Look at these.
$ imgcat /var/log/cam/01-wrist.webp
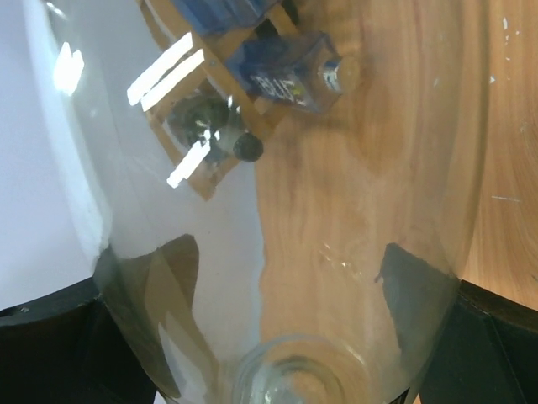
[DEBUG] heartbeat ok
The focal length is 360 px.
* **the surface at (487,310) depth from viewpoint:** 79 millimeters
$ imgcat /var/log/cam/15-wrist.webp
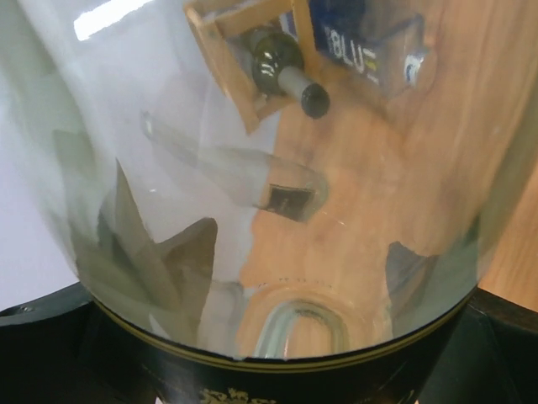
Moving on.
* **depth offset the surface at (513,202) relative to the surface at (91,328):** 222 millimeters
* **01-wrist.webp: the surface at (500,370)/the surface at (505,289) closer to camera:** The surface at (500,370)
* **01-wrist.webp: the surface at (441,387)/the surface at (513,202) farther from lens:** The surface at (513,202)
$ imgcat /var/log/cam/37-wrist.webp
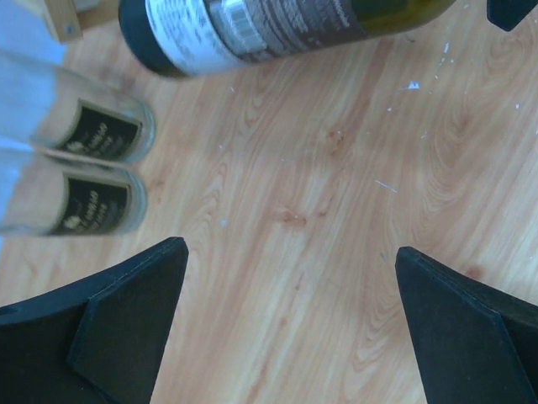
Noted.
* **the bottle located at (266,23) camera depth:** 185 millimeters
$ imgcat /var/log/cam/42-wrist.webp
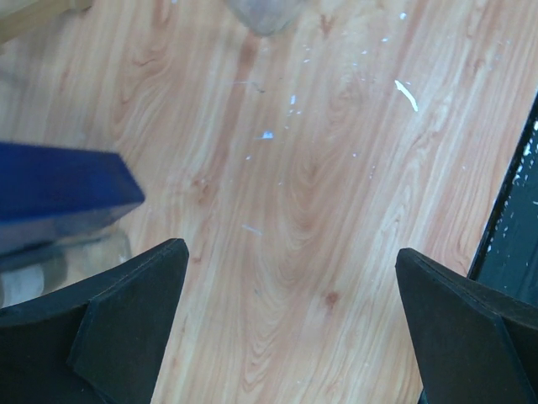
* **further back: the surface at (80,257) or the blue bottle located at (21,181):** The surface at (80,257)
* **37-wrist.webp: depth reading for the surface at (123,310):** 98 millimeters
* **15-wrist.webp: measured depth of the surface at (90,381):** 77 millimeters
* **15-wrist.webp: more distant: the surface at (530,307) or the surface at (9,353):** The surface at (530,307)
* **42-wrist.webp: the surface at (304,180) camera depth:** 352 millimeters
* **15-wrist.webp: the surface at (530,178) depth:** 292 millimeters
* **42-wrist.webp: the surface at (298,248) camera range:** 358 millimeters
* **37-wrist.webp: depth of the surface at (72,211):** 361 millimeters
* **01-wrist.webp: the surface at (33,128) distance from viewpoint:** 578 millimeters
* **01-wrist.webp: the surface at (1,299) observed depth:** 570 millimeters
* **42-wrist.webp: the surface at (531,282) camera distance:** 325 millimeters
